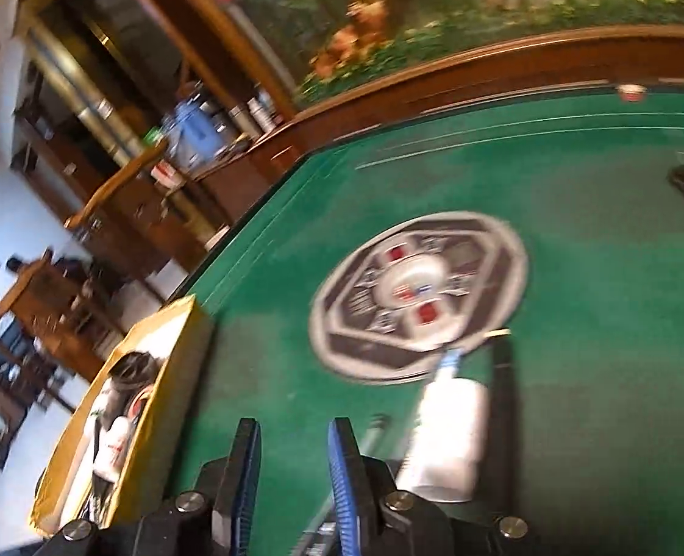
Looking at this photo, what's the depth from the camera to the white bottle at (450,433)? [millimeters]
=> Approximately 165 mm.
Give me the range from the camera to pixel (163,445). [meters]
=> Approximately 0.274 m.
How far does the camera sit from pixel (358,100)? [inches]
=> Approximately 51.4 in.
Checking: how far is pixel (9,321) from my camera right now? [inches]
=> Approximately 122.2 in.
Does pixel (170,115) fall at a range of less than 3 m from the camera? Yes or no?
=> Yes.
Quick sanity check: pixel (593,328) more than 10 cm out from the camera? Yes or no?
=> Yes.
